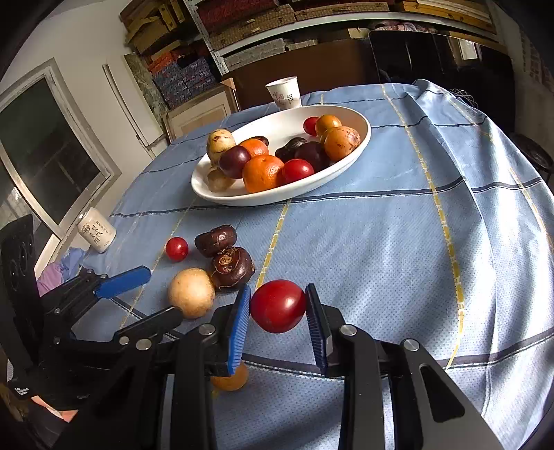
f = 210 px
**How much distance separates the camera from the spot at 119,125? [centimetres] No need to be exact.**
103

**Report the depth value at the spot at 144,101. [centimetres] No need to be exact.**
115

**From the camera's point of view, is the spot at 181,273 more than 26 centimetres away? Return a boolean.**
False

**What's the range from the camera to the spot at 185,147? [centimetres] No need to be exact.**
54

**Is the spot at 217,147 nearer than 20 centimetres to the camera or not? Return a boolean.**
False

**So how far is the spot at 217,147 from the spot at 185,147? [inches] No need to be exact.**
15

